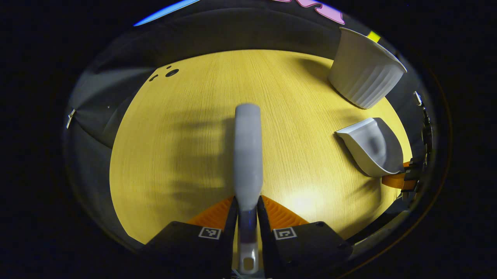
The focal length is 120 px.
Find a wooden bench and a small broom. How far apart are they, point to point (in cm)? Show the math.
Wooden bench: at (186, 155), depth ≈ 21.1 cm
Small broom: at (247, 155), depth ≈ 14.2 cm
Difference across the image ≈ 11.5 cm
Depth difference = 21.1 - 14.2 = 6.9 cm
Total distance = √(difference across the image² + depth difference²) = √(11.5² + 6.9²) = 13.4 cm
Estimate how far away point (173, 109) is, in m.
0.253
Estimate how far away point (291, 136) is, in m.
0.229
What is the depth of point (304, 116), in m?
0.251
